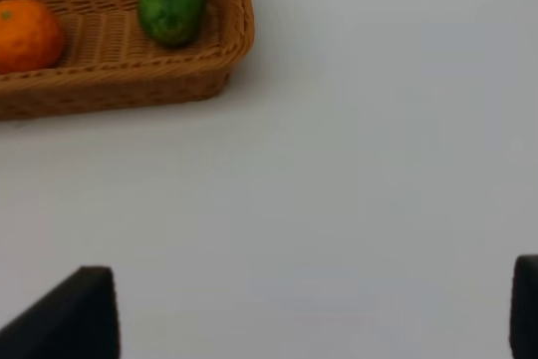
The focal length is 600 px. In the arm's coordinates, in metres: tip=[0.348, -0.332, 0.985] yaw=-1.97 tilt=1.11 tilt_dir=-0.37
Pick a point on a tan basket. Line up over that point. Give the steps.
Tan basket: pixel (111, 67)
Spot straight below the gripper: below the picture
Gap right in the picture: about -0.150 m
Gap up in the picture: about 0.279 m
Picture right, in the arm's axes = (cos(yaw), sin(yaw)) = (cos(-1.97), sin(-1.97)) = (-0.389, -0.921)
Picture up, in the arm's axes = (-sin(yaw), cos(yaw)) = (0.921, -0.389)
Move = gap right * picture right + gap up * picture up = -0.150 * (-0.389, -0.921) + 0.279 * (0.921, -0.389) = (0.315, 0.030) m
New position = tip + move = (0.348, -0.332) + (0.315, 0.030) = (0.663, -0.302) m
Length of the move = sqrt(0.315^2 + 0.030^2) = 0.316 m
Lined up already (within 0.02 m)? 0.316 >= 0.02, so no
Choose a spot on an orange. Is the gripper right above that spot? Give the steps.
Orange: pixel (20, 37)
Spot straight below the gripper: below the picture
Gap right in the picture: about -0.231 m
Gap up in the picture: about 0.321 m
Picture right, in the arm's axes = (cos(yaw), sin(yaw)) = (cos(-1.97), sin(-1.97)) = (-0.389, -0.921)
Picture up, in the arm's axes = (-sin(yaw), cos(yaw)) = (0.921, -0.389)
Move = gap right * picture right + gap up * picture up = -0.231 * (-0.389, -0.921) + 0.321 * (0.921, -0.389) = (0.386, 0.088) m
New position = tip + move = (0.348, -0.332) + (0.386, 0.088) = (0.734, -0.244) m
Length of the move = sqrt(0.386^2 + 0.088^2) = 0.396 m
Lined up (within 0.02 m)? 0.396 >= 0.02, so no
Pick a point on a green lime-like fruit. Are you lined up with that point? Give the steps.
Green lime-like fruit: pixel (170, 9)
Spot straight below the gripper: below the picture
Gap right in the picture: about -0.113 m
Gap up in the picture: about 0.346 m
Picture right, in the arm's axes = (cos(yaw), sin(yaw)) = (cos(-1.97), sin(-1.97)) = (-0.389, -0.921)
Picture up, in the arm's axes = (-sin(yaw), cos(yaw)) = (0.921, -0.389)
Move = gap right * picture right + gap up * picture up = -0.113 * (-0.389, -0.921) + 0.346 * (0.921, -0.389) = (0.363, -0.031) m
New position = tip + move = (0.348, -0.332) + (0.363, -0.031) = (0.711, -0.363) m
Length of the move = sqrt(0.363^2 + (-0.031)^2) = 0.364 m
Lined up (within 0.02 m)? 0.364 >= 0.02, so no
